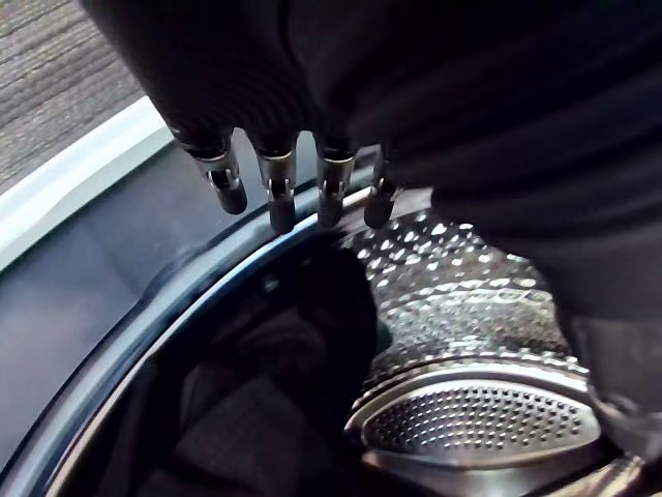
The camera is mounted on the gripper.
- pixel (592, 308) distance from lens: 3 inches
- depth at pixel (18, 406): 7 inches
- pixel (288, 143)–pixel (453, 437) distance: 20 inches
